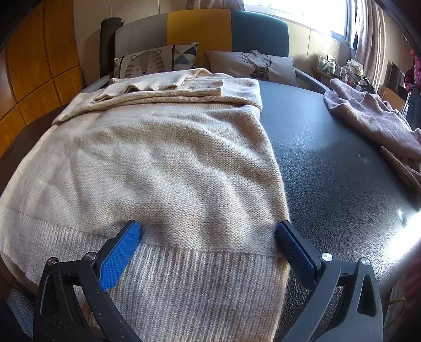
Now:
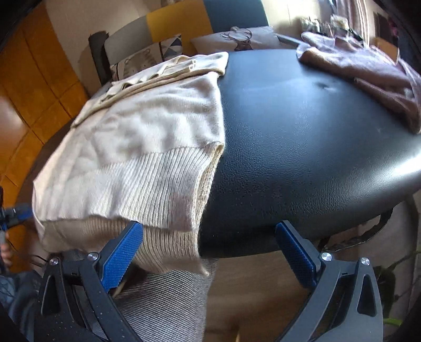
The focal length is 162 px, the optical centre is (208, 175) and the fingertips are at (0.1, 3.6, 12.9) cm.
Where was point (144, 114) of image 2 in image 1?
[158, 148]
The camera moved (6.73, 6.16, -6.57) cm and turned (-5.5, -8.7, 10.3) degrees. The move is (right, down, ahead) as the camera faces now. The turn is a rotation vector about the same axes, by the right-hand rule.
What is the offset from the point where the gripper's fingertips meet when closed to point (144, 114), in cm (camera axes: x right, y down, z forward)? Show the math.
Match in image 1: (158, 148)
Lens distortion: too large to triangulate
Estimated depth ≈ 23.0 cm
Right of the camera ≈ -10.0 cm
Down from the camera ≈ -9.8 cm
From the fingertips = (right, down, depth) - fingertips = (-10.0, -9.8, 23.0) - (0.1, 3.6, 12.9) = (-10.1, -13.4, 10.1) cm
Would closing now pinch that exact spot? no
